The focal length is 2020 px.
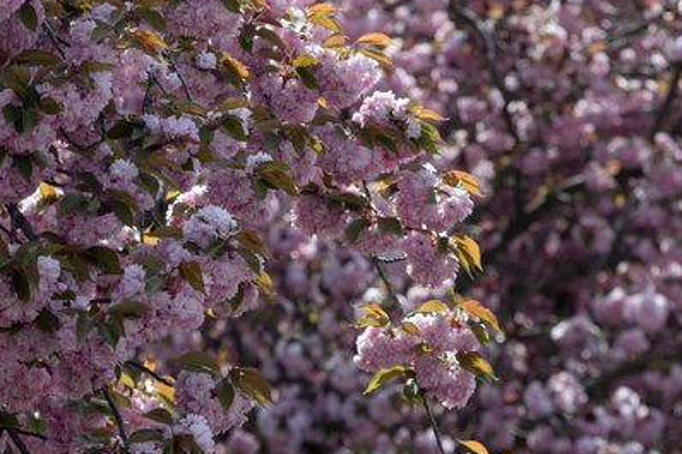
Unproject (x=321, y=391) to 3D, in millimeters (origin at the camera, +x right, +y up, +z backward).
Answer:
(-99, -827, -10146)

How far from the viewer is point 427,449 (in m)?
10.2

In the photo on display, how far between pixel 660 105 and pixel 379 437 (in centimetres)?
264

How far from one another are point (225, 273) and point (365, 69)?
775 millimetres

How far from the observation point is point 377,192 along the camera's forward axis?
5.58 m

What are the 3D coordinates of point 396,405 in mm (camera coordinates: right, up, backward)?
(272, -872, -9874)

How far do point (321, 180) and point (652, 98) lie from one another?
613cm

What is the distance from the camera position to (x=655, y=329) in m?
10.7

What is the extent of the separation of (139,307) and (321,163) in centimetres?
95

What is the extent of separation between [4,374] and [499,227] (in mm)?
7480

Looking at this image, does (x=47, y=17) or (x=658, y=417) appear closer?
(x=47, y=17)

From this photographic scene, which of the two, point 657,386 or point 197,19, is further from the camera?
point 657,386

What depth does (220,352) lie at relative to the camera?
1139 centimetres

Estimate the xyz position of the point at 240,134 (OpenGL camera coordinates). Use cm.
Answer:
(-25, 23, -506)

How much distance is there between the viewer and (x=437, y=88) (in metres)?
11.2

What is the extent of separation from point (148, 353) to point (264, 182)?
5377 mm

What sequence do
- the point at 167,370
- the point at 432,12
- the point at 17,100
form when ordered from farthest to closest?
the point at 432,12
the point at 167,370
the point at 17,100

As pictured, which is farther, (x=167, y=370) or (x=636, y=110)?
(x=636, y=110)

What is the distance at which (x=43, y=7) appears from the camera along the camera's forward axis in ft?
16.0

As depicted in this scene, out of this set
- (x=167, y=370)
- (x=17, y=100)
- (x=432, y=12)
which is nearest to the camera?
(x=17, y=100)

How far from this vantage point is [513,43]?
11.2 m

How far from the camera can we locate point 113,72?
16.4 ft

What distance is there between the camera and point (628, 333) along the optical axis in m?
10.7
